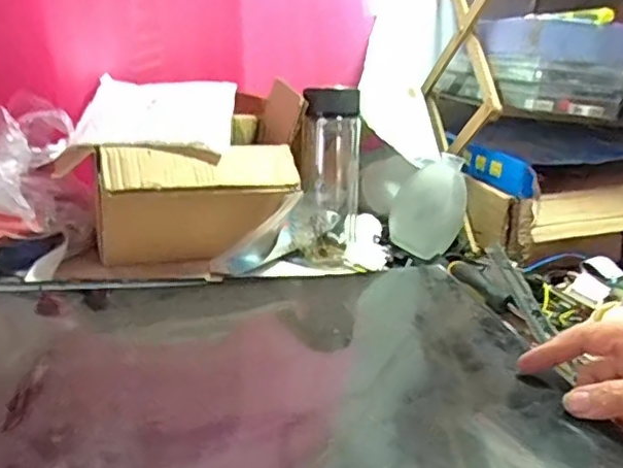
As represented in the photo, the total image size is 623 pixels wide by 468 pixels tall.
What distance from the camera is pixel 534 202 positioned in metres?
0.74

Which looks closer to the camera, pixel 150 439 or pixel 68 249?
pixel 150 439

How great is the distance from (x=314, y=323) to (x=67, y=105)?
16.33 inches

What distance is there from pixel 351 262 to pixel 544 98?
29.1cm

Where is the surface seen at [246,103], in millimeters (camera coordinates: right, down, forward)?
(-84, -168, 806)

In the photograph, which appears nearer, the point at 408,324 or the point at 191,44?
the point at 191,44

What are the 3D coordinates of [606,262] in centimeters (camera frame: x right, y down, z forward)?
(30.5, 2.9, 65.1)

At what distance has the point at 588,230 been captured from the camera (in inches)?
29.92

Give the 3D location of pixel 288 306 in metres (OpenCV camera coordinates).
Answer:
(-0.028, 0.091, 0.784)

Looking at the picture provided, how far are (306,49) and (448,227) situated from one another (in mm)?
320

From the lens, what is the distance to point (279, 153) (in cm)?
69.9

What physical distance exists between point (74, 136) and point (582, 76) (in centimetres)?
58.0

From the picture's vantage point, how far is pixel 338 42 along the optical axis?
2.891 feet

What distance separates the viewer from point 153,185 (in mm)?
633

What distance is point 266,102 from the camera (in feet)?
2.58

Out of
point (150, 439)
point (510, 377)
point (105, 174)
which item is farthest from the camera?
point (105, 174)

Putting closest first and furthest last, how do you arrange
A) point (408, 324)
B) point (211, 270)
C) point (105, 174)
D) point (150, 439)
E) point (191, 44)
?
point (150, 439) → point (105, 174) → point (211, 270) → point (191, 44) → point (408, 324)

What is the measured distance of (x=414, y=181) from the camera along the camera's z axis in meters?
0.75

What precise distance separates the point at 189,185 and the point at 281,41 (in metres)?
0.32

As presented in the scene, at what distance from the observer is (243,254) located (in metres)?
0.75

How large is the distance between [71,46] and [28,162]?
189mm

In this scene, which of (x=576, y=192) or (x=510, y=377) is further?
(x=576, y=192)

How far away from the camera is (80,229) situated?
706 millimetres
